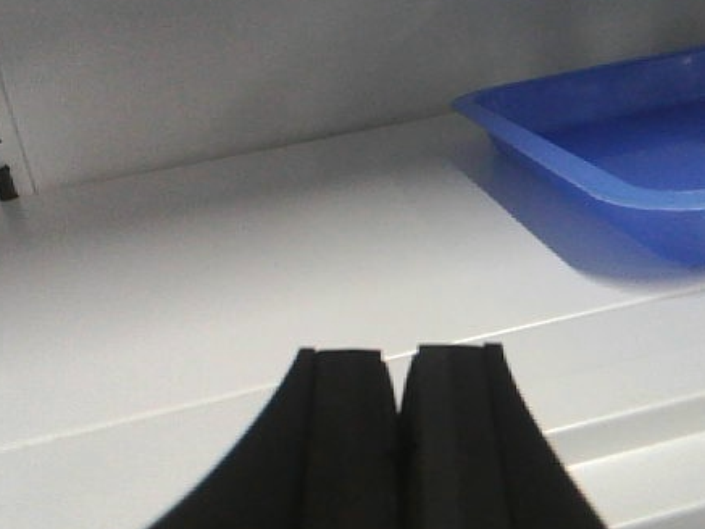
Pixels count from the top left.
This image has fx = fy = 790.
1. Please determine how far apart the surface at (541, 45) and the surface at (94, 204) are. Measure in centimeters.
Roughly 33.4 cm.
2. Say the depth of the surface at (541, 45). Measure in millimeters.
Somewhere near 577 mm.
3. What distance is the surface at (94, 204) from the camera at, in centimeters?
The surface at (94, 204) sits about 50.6 cm away.
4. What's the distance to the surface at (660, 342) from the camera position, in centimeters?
Close to 22.3 cm.
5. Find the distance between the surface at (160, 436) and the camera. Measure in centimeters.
Around 23.2 cm.
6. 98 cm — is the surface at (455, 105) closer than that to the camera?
yes
